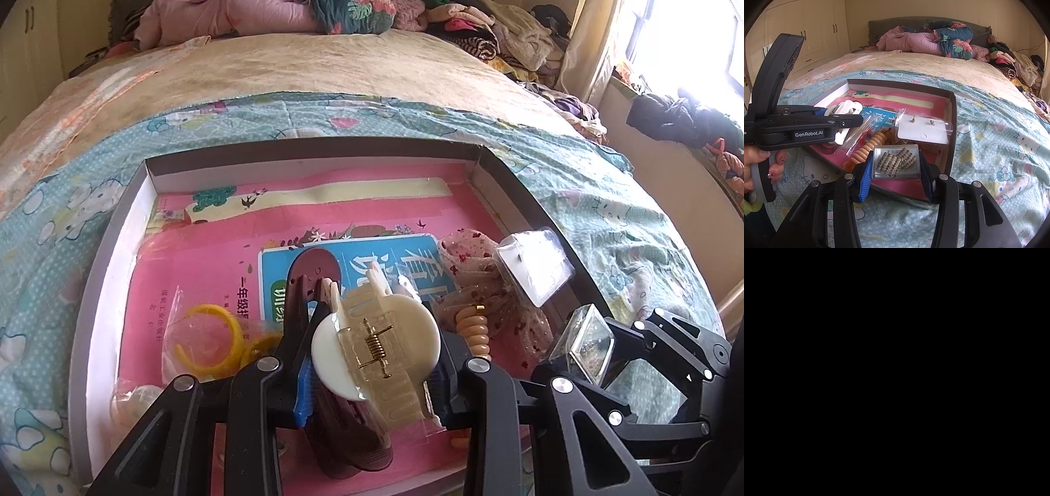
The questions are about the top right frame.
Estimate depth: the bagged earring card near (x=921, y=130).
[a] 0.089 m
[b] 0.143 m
b
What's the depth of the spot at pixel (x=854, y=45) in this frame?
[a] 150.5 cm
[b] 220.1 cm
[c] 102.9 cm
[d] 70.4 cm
b
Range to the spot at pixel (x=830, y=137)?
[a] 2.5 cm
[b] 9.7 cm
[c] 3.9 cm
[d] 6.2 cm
b
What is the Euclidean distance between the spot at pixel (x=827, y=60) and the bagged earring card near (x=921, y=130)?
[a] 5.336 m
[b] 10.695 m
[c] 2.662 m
c
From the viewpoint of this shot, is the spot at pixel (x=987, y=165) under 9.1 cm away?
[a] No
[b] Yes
a
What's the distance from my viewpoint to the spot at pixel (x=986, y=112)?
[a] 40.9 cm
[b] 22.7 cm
b
